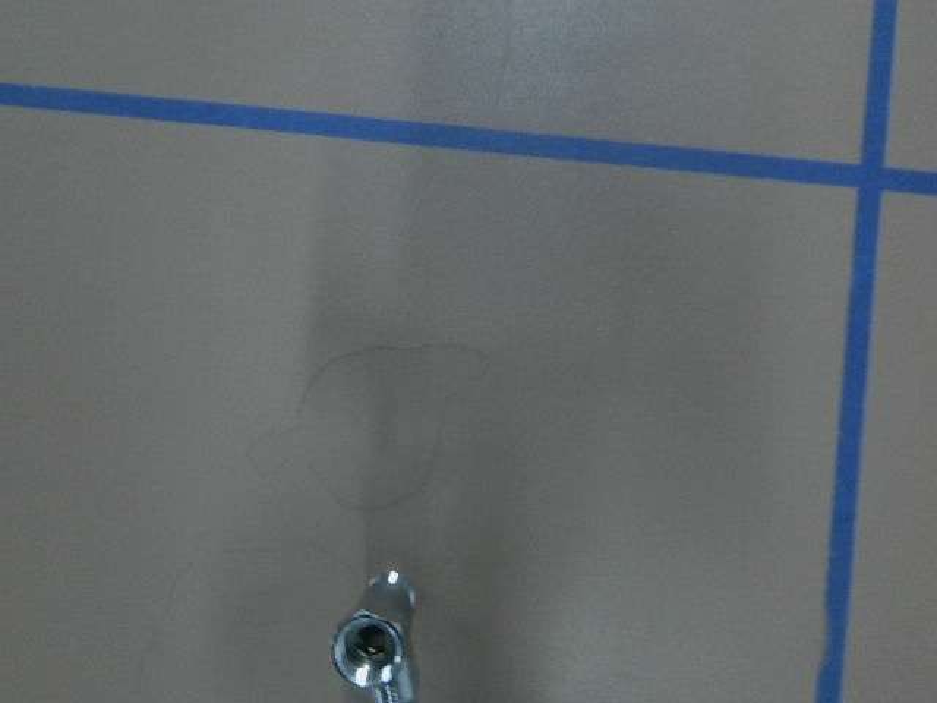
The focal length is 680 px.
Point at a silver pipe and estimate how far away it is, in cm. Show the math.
Location: (372, 652)
Edge pixels: (334, 637), (407, 636)
Size in the image = √((407 - 334)² + (637 - 636)²) = 73 px
Physical size ≈ 2.4 cm
Depth = focal length × physical size / size in the image = 680 × 2.4 / 73 = 22.4 cm
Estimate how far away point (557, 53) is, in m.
0.289
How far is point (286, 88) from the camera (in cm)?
29.2
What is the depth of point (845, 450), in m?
0.281
